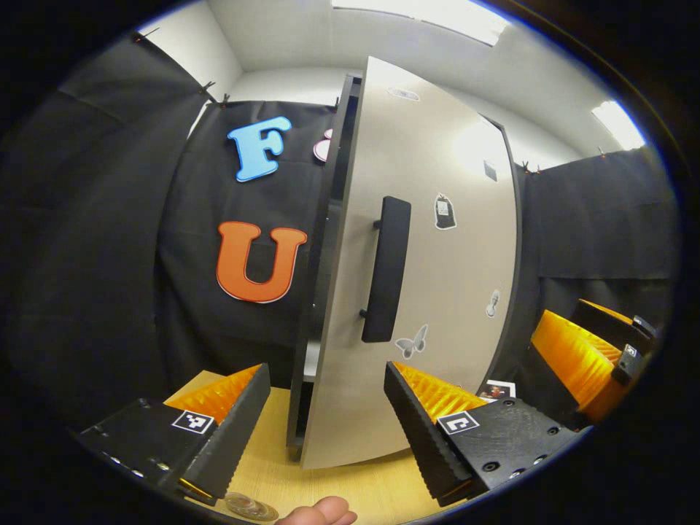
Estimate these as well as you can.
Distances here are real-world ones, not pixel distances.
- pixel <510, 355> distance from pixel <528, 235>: 26.1 inches
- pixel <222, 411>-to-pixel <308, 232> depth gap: 26.9 inches
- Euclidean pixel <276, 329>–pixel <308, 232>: 14.9 inches
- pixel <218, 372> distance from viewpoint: 26.5 inches
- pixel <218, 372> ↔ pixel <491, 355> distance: 33.7 inches
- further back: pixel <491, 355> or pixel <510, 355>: pixel <510, 355>
